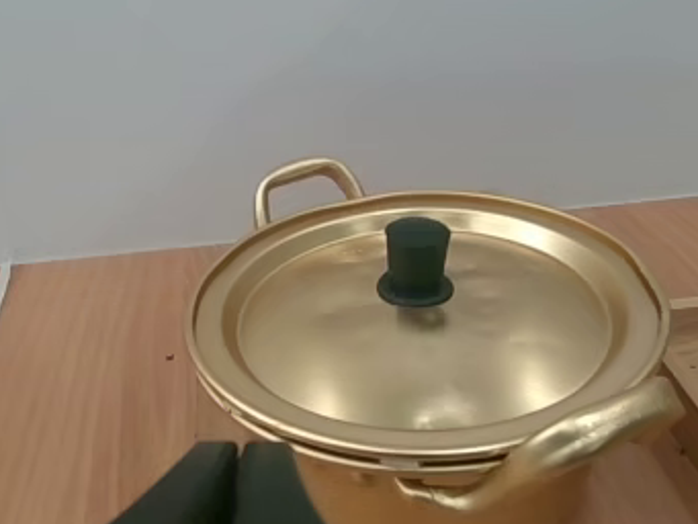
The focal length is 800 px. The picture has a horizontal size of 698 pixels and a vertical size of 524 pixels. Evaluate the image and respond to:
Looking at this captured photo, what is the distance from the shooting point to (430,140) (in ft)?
1.56

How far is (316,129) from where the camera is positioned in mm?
465

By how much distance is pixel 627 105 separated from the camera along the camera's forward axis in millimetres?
481

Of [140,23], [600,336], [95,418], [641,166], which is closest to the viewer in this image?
[600,336]

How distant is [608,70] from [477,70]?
7.8 centimetres

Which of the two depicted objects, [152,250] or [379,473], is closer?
[379,473]

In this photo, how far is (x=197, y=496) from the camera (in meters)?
0.10

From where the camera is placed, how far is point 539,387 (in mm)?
246

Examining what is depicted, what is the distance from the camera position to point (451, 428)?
8.96 inches

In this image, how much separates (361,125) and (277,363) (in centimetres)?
23.1

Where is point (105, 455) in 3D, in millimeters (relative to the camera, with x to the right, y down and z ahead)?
(-103, 82, 331)

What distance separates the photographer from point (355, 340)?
26.9 centimetres

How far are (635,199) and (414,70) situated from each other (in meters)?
0.17

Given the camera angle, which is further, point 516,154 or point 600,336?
point 516,154

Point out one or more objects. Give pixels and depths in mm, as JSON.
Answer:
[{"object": "lid", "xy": [477, 342], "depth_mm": 263}, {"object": "knob", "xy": [412, 260], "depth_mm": 274}, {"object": "loop handle", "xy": [570, 439], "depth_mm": 201}, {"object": "pot", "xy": [469, 520], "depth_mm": 246}]

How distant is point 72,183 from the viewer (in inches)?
18.17

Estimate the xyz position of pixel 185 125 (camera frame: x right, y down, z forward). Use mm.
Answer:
(-94, -77, 453)

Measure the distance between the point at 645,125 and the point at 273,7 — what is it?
0.23 metres
